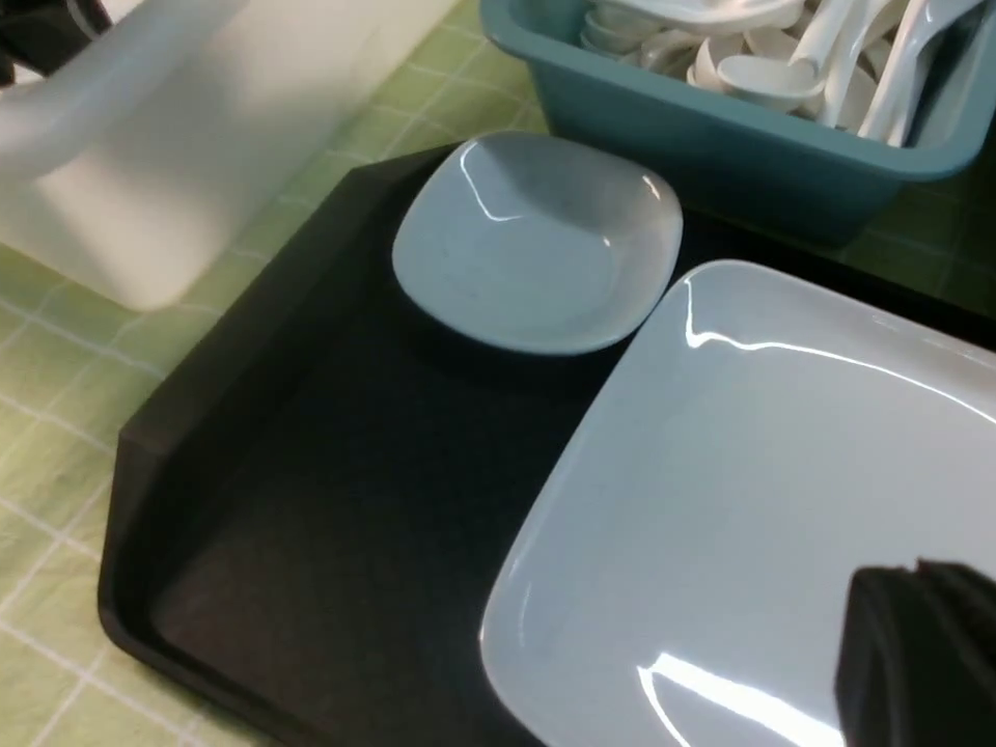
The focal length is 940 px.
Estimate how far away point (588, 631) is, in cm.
36.8
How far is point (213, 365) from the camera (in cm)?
40.6
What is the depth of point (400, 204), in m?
0.46
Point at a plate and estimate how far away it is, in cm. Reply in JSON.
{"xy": [819, 466], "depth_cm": 40.3}
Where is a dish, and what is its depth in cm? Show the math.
Position in the image: (534, 244)
Edge pixels: (411, 204), (664, 288)
Apparent size = sqrt((664 - 411)**2 + (288 - 204)**2) = 267 px
Real size ~ 13.0 cm
Distance from the camera = focal length * real size / apparent size = 940 * 13.0 / 267 = 45.8 cm
